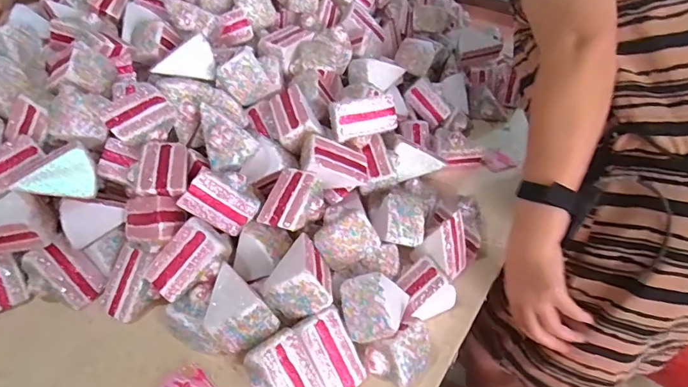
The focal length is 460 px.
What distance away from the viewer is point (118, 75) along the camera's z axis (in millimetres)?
645

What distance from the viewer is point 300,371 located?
49.1 cm

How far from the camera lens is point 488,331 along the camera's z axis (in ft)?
2.812

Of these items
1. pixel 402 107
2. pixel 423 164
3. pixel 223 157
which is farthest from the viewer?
pixel 402 107

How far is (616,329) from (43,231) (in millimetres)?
774

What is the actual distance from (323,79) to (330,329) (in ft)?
1.303

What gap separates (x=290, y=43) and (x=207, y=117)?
0.234m

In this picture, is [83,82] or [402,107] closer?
[83,82]

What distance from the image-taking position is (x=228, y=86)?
640 mm

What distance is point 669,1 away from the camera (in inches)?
23.96

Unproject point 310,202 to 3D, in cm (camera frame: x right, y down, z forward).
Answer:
(-4.3, 1.1, 57.6)

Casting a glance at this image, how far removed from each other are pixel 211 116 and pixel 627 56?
56.8 cm

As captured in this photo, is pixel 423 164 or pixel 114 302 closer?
pixel 114 302

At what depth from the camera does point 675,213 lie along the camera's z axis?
1.970 ft

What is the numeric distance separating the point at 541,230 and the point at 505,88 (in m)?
0.620

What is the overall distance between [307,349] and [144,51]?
49.8 centimetres

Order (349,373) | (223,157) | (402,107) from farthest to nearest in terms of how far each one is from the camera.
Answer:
(402,107)
(223,157)
(349,373)

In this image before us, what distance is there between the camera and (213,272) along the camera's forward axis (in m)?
0.527

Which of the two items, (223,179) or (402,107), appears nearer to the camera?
(223,179)

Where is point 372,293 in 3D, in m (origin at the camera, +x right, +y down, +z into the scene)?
(0.031, 0.110, 0.506)

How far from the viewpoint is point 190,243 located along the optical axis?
0.517m

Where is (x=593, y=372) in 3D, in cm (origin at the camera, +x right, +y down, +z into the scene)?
(37.7, 27.0, 70.9)

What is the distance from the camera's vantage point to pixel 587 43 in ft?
1.841
